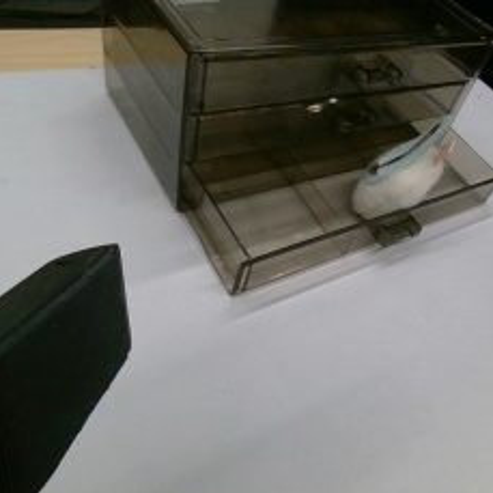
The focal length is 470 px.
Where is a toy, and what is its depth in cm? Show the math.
Pixel: (401, 173)
Edge pixels: (352, 207), (452, 145)
Span in the image = √((452 − 352)² + (207 − 145)²) = 118 px
Actual span ≈ 7.4 cm
Distance from the camera = focal length × actual span / span in the image = 470 × 7.4 / 118 = 29.5 cm
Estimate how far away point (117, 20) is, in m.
0.281
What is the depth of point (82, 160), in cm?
29.1
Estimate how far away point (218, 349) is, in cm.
23.4
